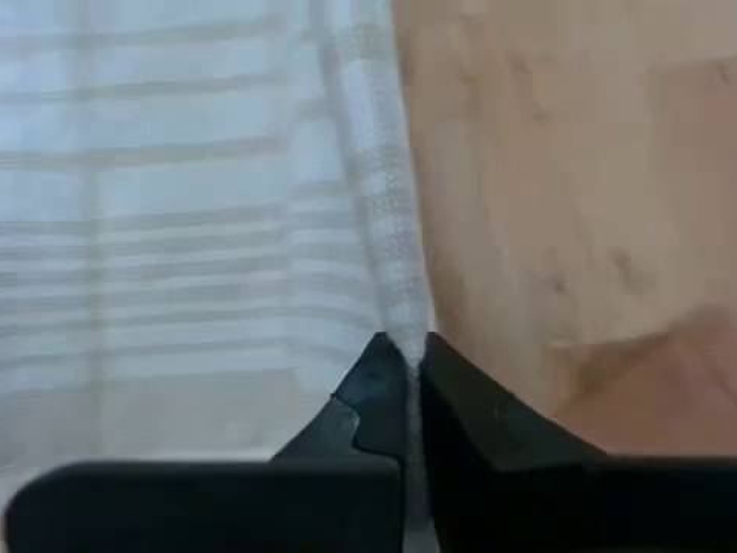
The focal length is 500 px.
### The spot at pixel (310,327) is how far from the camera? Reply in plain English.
The camera is 15.1 cm from the spot at pixel (310,327).

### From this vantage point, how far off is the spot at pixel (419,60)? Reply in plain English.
It's about 15.9 cm away.

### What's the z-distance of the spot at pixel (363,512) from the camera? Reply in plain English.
I'd say 3.5 cm.

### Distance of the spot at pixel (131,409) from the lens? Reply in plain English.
15.4 cm from the camera.

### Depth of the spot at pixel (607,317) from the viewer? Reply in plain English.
Around 15.4 cm.

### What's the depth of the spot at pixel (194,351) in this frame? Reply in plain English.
15.4 cm or so.

